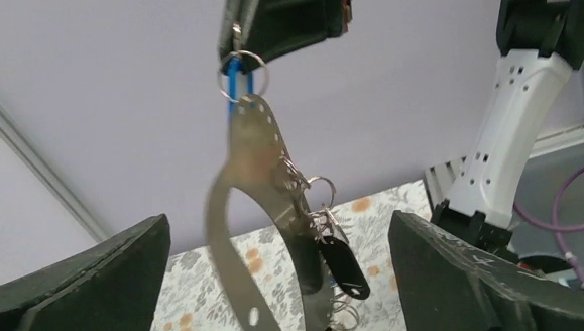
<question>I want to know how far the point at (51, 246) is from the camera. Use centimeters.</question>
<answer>Depth: 88.8 cm.</answer>
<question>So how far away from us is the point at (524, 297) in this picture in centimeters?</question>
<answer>7.7 cm.</answer>
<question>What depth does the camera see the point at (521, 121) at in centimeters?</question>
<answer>Estimated at 47.1 cm.</answer>
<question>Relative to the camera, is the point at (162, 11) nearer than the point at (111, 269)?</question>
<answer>no</answer>
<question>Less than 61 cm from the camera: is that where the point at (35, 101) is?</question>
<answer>no</answer>
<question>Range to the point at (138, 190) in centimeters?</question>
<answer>Somewhere near 93.5 cm.</answer>
